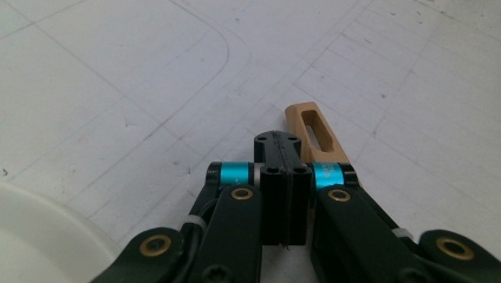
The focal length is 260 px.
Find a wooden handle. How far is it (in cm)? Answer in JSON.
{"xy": [303, 114], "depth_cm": 10.1}
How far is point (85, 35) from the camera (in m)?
0.14
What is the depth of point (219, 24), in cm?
15.6
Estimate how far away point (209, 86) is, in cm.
13.1
